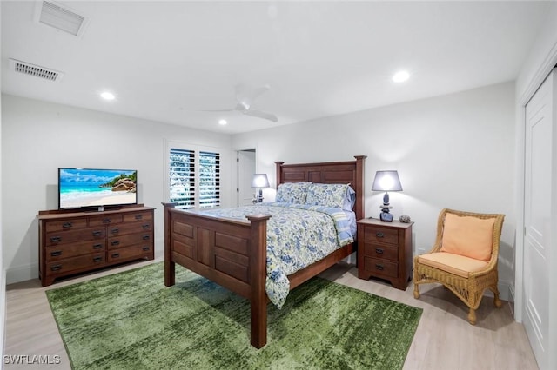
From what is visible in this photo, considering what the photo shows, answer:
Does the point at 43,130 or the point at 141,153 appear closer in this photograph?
the point at 43,130

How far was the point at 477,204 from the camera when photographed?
119 inches

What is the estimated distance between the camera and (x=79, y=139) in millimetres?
3900

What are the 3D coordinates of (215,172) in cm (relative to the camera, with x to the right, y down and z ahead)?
(-151, -30, 587)

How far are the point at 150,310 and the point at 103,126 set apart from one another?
3232 mm

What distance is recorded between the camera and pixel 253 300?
2100 mm

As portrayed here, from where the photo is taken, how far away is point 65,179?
3.57 metres

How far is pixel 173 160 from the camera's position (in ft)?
16.7

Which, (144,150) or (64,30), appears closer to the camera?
(64,30)

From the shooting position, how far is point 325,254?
2.98m

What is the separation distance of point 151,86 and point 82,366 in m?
2.83

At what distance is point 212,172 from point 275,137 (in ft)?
5.74

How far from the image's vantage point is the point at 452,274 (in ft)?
8.04

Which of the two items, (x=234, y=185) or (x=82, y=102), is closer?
(x=82, y=102)

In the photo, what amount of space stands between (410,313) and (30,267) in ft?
16.4

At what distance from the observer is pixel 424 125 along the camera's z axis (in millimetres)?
3395

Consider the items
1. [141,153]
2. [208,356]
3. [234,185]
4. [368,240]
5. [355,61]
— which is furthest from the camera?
[234,185]

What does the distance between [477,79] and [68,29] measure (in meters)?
3.98

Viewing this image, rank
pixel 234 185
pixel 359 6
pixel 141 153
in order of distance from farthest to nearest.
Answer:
pixel 234 185
pixel 141 153
pixel 359 6

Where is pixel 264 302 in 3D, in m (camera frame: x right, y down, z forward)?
(-0.12, 1.00, 2.08)

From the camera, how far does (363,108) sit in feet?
12.7

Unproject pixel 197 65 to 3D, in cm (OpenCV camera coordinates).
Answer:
(-81, -121, 247)

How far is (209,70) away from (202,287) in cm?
259
